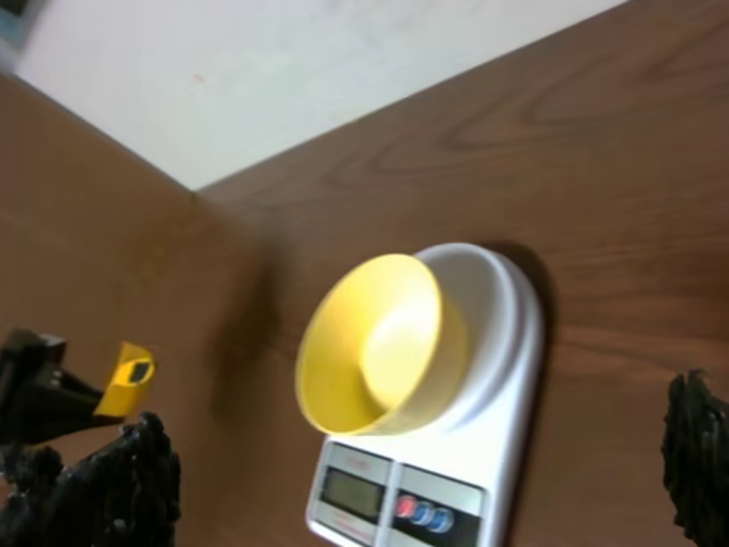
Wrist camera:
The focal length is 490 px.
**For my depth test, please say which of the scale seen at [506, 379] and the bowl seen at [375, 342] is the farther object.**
the bowl

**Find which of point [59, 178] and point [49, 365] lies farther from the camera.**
point [59, 178]

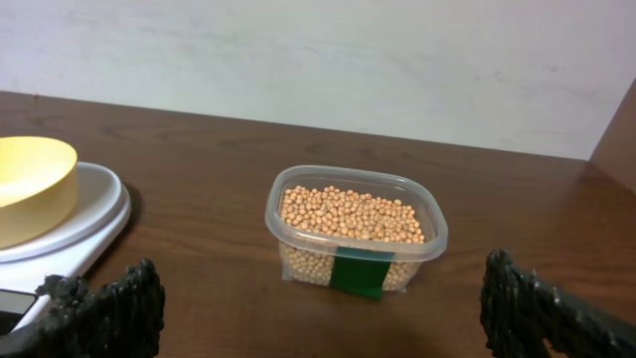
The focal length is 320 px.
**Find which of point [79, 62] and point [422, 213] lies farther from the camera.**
point [79, 62]

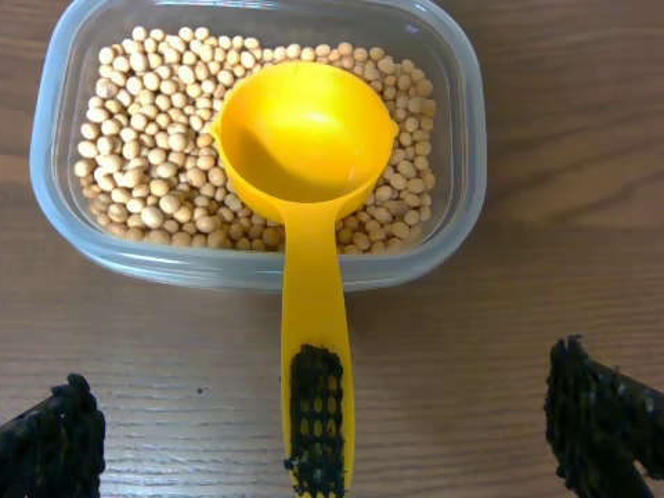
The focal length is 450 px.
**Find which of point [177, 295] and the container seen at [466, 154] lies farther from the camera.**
point [177, 295]

